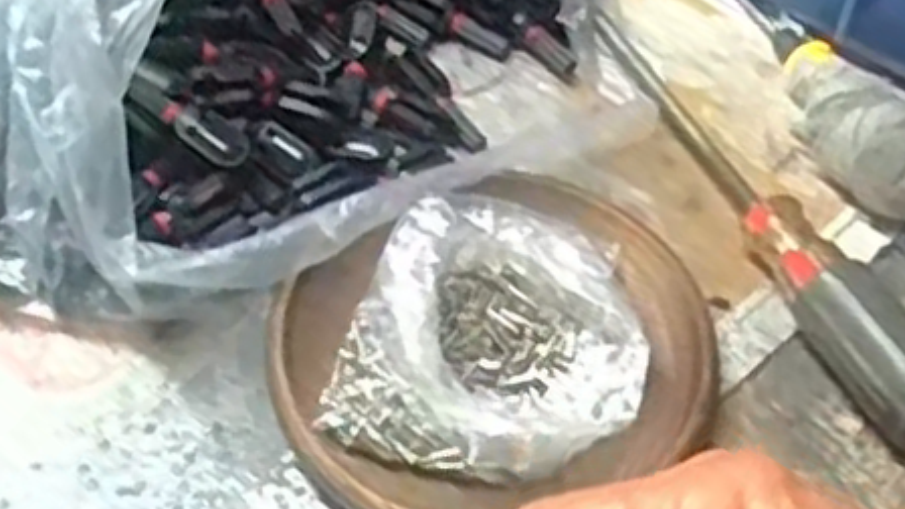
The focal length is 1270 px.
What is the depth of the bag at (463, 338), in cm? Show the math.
Endpoints: (355, 306), (638, 414)
Physical size: about 7.9 cm
Size in pixels = sqrt((638 - 355)^2 + (414 - 306)^2) = 303 px
Depth = focal length * physical size / size in pixels = 1270 * 7.9 / 303 = 33.1 cm
